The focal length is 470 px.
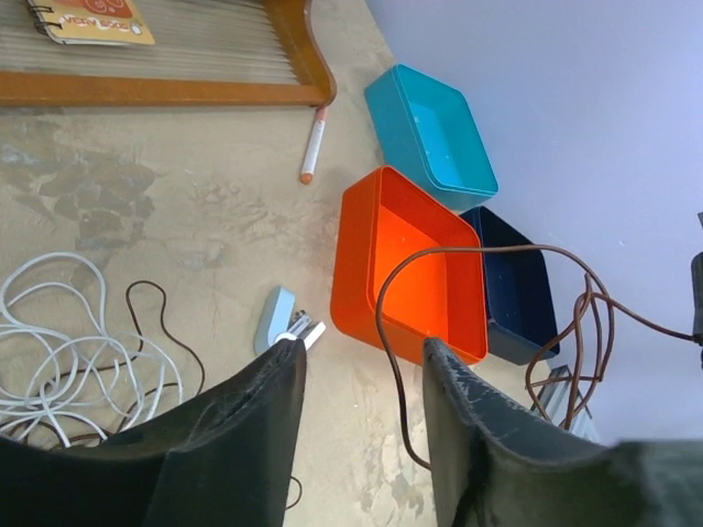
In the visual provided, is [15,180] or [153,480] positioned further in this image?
[15,180]

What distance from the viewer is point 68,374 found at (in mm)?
302

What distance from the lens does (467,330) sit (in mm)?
564

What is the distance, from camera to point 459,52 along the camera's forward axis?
28.82 inches

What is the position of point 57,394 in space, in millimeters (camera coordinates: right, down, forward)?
(-175, 78, 293)

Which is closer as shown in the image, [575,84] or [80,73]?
[80,73]

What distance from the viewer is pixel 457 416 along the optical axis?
88mm

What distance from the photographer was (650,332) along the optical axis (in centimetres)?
67.6

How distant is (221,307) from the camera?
0.390 metres

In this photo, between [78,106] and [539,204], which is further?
[539,204]

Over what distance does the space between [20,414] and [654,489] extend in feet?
1.074

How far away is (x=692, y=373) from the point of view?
0.656 m

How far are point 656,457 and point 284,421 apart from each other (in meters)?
0.103

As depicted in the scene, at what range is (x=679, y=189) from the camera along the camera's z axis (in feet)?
1.981

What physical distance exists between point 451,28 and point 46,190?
62.3 cm

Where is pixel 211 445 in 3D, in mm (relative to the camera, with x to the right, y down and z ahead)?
(-21, 28, 73)

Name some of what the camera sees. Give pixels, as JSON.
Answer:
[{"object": "thin brown cable", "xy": [379, 314]}]

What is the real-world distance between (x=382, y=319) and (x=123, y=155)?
0.254 metres
